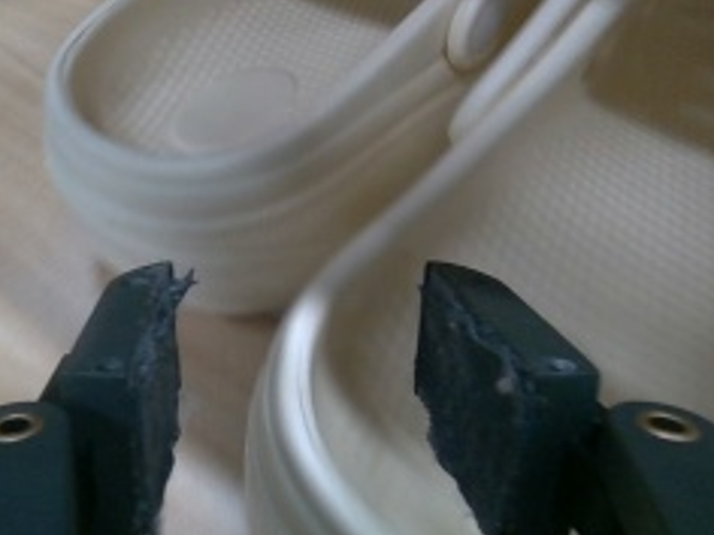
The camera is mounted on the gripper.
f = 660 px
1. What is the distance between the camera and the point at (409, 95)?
About 15.3 cm.
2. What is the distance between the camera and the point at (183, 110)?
About 16.5 cm.
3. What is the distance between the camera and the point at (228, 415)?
About 16.5 cm.
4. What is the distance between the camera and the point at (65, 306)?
About 17.8 cm.
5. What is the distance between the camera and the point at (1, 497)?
About 5.4 cm.
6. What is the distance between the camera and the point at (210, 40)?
About 17.8 cm.
